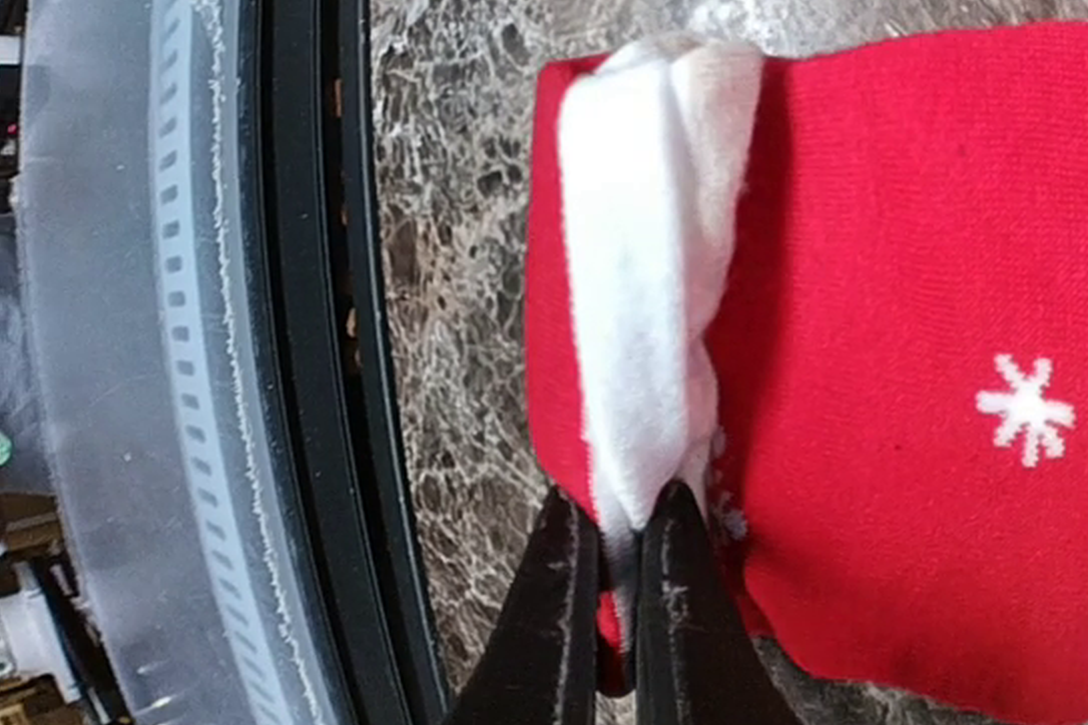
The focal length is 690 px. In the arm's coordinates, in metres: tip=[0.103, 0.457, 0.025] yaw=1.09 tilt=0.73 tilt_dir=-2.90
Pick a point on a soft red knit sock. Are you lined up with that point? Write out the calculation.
Soft red knit sock: at (990, 337)
Spot straight below the gripper: (681, 482)
Offset right in the image ≈ 0.041 m
Offset up in the image ≈ 0.026 m
Image right, in the arm's axes = (cos(yaw), sin(yaw)) = (cos(1.09), sin(1.09)) = (0.462, 0.887)
Image up, in the arm's axes = (-sin(yaw), cos(yaw)) = (-0.887, 0.462)
Move = offset right × image right + offset up × image up = 0.041 × (0.462, 0.887) + 0.026 × (-0.887, 0.462) = (-0.004, 0.048) m
Goal = tip + move = (0.103, 0.457) + (-0.004, 0.048) = (0.099, 0.505) m
Length of the move = √((-0.004)² + 0.048²) = 0.048 m
Lined up (within 0.02 m)? 0.048 ≥ 0.02, so no
